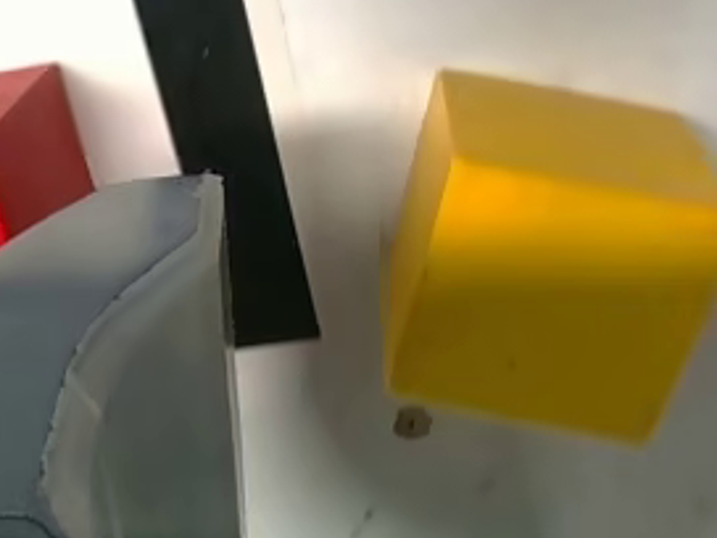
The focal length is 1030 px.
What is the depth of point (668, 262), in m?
0.14
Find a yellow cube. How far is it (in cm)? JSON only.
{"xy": [557, 254], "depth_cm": 14.0}
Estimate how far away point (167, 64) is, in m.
0.18
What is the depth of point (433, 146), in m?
0.16
